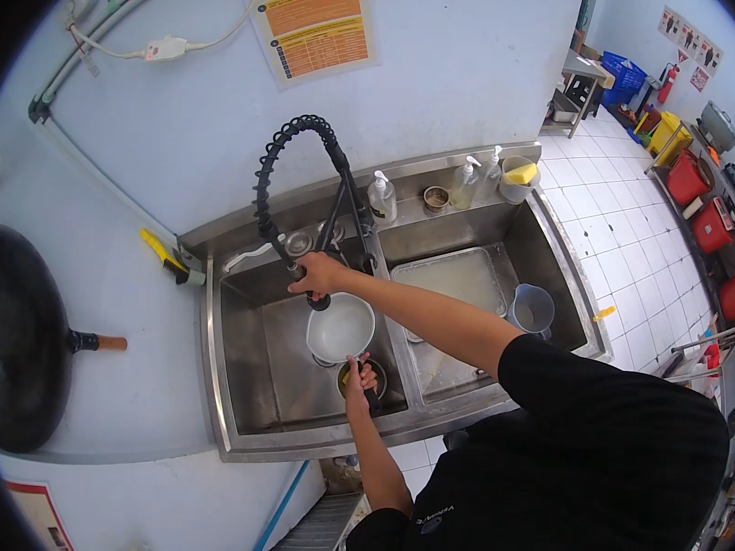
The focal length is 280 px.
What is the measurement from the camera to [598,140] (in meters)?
1.843

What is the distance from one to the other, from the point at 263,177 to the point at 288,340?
96.5 cm

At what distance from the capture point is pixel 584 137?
1867mm

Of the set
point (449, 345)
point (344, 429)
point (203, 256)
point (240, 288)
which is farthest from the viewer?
point (240, 288)

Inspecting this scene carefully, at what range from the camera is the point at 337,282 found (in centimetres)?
46.3

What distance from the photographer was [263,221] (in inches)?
15.33

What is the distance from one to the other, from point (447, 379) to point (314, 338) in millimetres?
495

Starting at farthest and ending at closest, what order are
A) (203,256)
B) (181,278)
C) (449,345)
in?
(203,256), (181,278), (449,345)

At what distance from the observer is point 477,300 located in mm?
944

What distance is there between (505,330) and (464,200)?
61.7 centimetres

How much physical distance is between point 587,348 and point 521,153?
61.4 centimetres

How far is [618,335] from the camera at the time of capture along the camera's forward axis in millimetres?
1263

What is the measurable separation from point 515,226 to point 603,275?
4.059 ft

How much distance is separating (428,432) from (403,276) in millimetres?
572

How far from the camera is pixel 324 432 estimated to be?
0.633 metres

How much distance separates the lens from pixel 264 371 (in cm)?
98.6

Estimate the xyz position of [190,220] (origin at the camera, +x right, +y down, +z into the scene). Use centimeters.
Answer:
(-55.4, -17.3, 74.3)

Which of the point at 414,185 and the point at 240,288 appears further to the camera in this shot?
the point at 240,288

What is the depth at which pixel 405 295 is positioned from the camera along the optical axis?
385 mm

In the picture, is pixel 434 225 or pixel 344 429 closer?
pixel 344 429

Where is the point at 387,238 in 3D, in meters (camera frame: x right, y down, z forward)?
(0.062, -0.115, 0.881)

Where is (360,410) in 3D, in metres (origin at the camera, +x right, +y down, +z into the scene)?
(-0.018, 0.305, 0.586)

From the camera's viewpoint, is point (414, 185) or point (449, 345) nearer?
point (449, 345)
